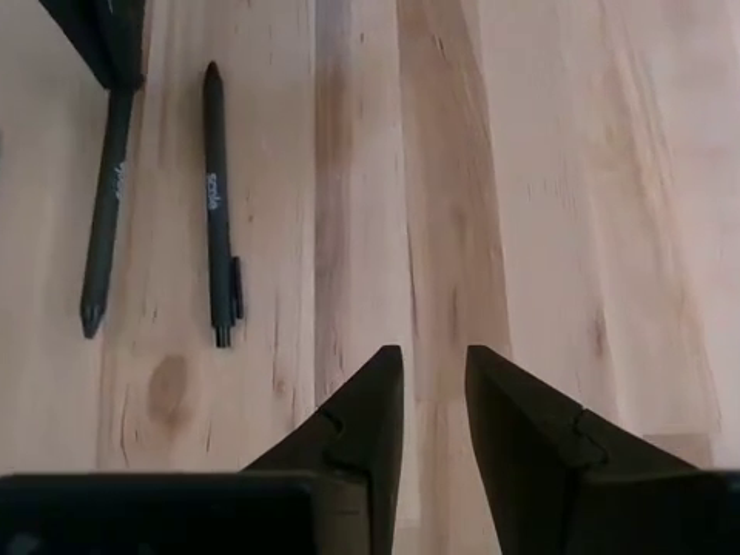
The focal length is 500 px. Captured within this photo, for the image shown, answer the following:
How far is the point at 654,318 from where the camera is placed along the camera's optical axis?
22.5cm

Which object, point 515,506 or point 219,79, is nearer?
point 515,506

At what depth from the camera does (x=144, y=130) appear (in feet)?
0.86

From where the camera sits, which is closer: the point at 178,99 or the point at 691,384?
the point at 691,384

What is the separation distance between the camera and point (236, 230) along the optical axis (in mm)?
246

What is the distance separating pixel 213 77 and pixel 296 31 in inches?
2.10

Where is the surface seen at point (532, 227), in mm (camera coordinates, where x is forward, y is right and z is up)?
(240, 80, 24)

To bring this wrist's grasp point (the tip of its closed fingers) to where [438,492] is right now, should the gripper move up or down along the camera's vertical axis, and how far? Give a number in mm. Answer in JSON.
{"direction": "down", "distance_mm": 72}

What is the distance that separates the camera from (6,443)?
223 millimetres

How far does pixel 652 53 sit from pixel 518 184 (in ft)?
0.37

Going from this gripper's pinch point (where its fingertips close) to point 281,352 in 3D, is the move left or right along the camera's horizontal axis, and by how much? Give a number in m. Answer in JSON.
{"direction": "left", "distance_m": 0.056}

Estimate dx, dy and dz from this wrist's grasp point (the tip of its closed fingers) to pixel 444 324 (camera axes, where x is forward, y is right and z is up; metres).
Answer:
(0.120, 0.019, -0.003)

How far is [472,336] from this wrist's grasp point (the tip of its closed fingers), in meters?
0.12

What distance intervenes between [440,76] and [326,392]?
174mm

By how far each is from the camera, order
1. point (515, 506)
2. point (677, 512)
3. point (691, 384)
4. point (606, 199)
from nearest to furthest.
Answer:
point (677, 512) < point (515, 506) < point (691, 384) < point (606, 199)

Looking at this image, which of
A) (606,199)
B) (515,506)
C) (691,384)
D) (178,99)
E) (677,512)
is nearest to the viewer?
(677,512)

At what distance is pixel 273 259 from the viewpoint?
0.791ft

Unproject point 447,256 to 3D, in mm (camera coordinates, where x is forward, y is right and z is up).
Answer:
(238, 38, 10)

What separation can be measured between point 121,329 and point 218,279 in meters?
0.05

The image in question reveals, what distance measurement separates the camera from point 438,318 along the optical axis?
23.0 centimetres

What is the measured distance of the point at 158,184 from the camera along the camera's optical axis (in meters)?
0.25

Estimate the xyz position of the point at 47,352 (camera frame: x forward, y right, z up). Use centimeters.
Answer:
(23.3, -14.8, -3.4)

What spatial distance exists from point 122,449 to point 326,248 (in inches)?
4.94

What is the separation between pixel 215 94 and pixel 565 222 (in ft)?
0.62

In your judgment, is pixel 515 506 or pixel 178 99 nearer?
pixel 515 506

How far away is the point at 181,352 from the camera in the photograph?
231 mm

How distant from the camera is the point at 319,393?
0.22 meters
